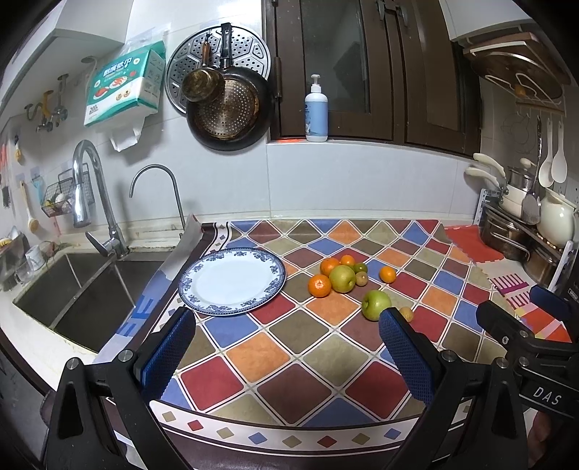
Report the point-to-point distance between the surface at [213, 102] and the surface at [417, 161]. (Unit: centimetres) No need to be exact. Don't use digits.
fifty-seven centimetres
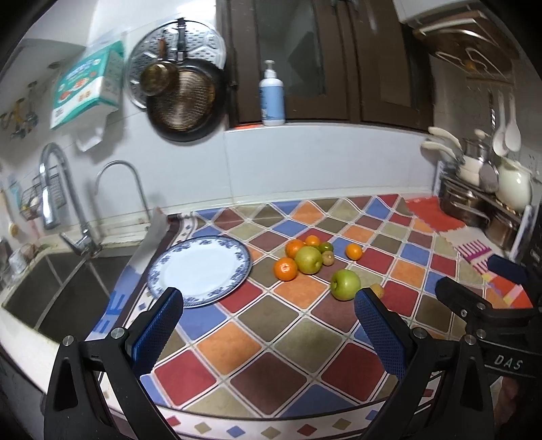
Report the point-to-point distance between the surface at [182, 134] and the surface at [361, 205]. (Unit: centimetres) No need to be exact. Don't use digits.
fifty-three centimetres
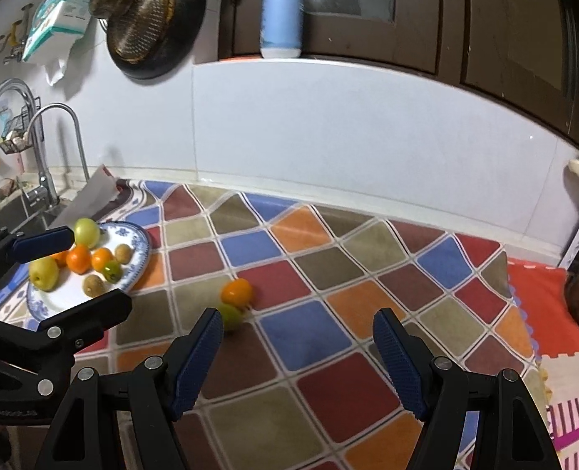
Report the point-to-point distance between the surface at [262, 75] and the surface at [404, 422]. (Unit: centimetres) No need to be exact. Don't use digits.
forty-three centimetres
